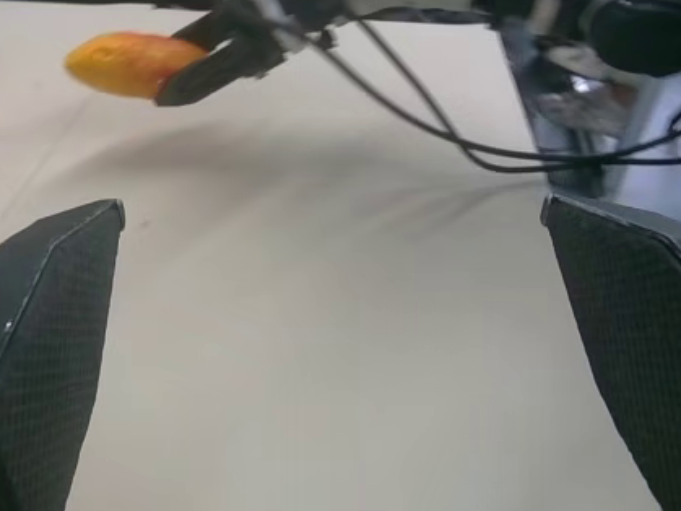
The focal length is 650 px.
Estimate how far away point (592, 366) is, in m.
0.087
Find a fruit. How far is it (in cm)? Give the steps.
Position in the image: (119, 64)
Edges: (130, 96), (138, 33)
Apparent size = sqrt((138 - 130)^2 + (96 - 33)^2) = 64 px
True size: about 4.7 cm
Depth = focal length * true size / apparent size = 650 * 4.7 / 64 = 47.7 cm
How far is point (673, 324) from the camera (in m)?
0.071
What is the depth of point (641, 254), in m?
0.077
